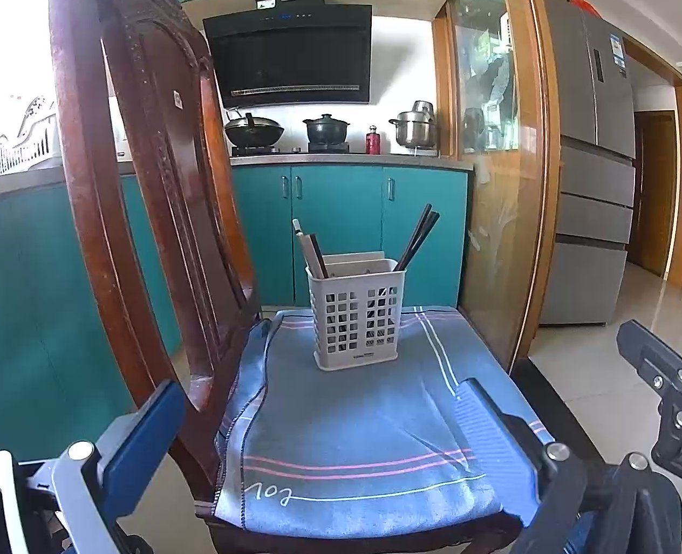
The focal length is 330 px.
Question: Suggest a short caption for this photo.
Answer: Utensil holder on a kitchen chair

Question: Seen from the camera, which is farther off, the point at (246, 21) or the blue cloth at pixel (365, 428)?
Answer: The point at (246, 21).

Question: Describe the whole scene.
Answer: A wooden chair with a blue cloth on its seat stands in a kitchen, and a light-coloured slotted holder with a few utensils sits on the cloth. Behind it are teal cabinets, a counter with cookware and a black range hood, with a grey refrigerator off to the right. Parts of grippers show at the lower edges of the picture.

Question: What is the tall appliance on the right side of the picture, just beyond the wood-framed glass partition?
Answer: A grey refrigerator

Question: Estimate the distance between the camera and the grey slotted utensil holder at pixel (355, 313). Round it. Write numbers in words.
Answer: Forty-nine centimetres.

